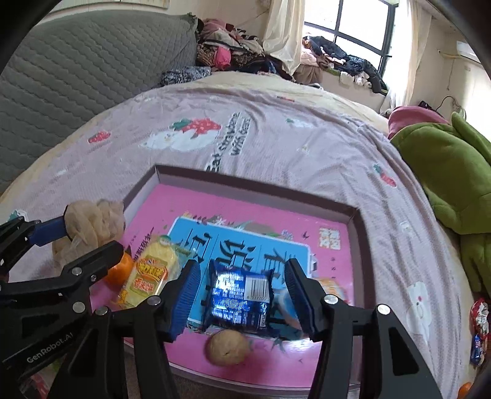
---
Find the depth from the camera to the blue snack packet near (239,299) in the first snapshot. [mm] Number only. 146
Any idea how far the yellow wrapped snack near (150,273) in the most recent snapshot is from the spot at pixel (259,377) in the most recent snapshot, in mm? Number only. 137
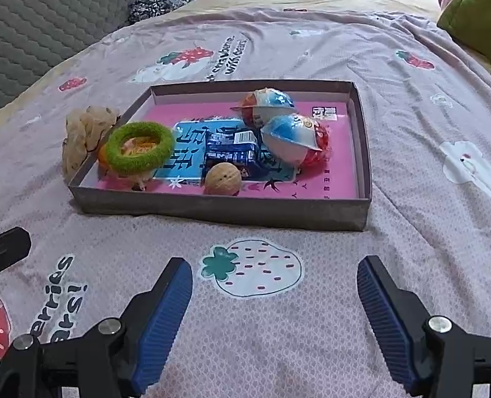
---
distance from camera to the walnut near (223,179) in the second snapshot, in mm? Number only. 284
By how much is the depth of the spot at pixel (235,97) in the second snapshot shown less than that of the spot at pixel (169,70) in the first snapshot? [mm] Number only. 411
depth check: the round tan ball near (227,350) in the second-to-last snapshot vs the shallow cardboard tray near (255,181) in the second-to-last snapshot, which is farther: shallow cardboard tray
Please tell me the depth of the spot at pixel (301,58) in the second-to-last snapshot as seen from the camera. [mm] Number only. 1569
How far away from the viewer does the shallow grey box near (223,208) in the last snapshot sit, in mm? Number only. 268
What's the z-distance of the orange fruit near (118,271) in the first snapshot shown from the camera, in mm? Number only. 146
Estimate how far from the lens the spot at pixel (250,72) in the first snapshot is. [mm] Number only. 1270
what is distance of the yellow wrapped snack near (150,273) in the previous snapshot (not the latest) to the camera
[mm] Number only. 152
